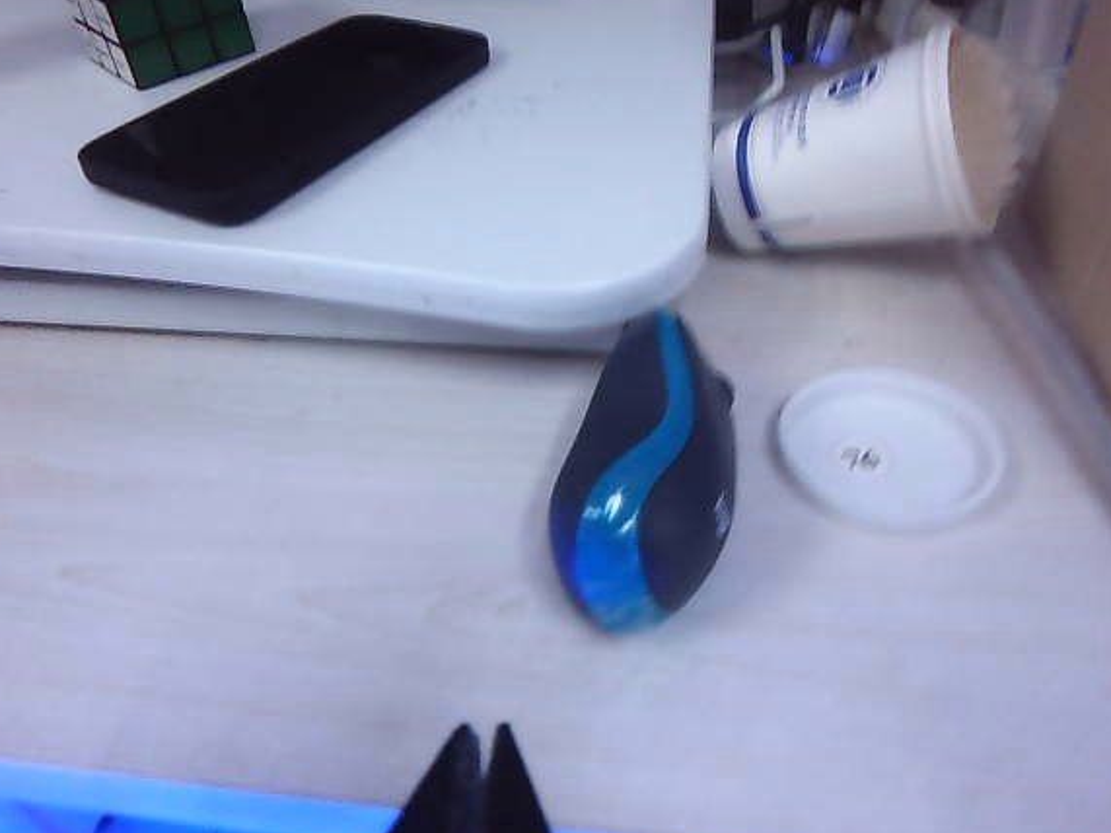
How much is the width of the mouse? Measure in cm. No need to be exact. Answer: Around 4 cm.
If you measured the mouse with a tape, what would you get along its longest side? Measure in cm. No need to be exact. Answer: Around 8 cm.
